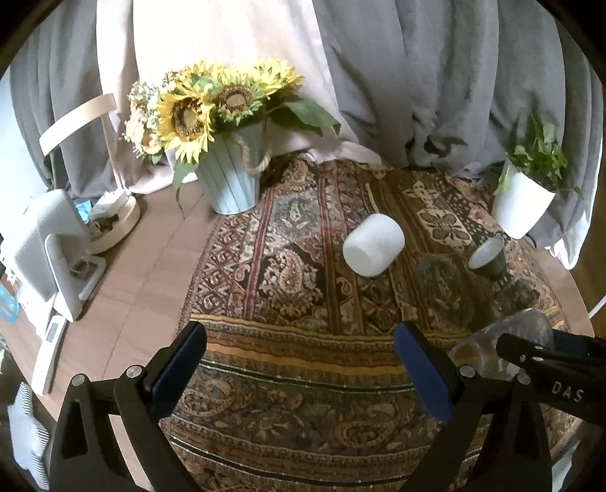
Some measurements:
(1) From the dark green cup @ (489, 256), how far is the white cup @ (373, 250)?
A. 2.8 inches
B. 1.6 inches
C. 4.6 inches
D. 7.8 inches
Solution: D.
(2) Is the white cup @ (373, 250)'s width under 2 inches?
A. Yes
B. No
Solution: B.
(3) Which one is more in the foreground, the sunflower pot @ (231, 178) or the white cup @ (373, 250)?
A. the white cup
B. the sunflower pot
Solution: A.
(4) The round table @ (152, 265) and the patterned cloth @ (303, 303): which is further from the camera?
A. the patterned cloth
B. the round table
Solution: B.
